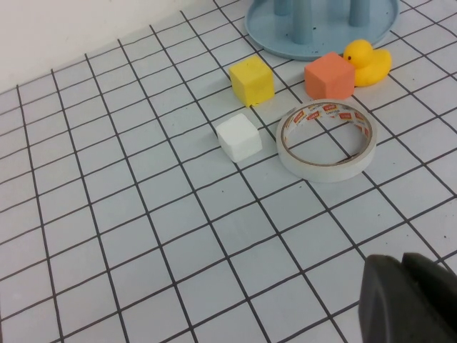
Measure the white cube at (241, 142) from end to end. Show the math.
Physical span ≈ 4.1 cm
Edge pixels: (229, 119), (249, 156)
Apparent span = √((249 - 229)² + (156 - 119)²) = 42 px
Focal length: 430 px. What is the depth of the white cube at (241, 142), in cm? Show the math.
Distance from the camera = focal length · physical span / apparent span = 430 · 4.1 / 42 = 42.0 cm
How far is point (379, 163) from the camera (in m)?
0.400
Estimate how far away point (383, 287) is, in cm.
9.5
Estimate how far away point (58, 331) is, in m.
0.346
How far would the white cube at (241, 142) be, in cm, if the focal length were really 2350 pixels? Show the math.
Distance from the camera = focal length · physical span / apparent span = 2350 · 4.1 / 42 = 229.4 cm
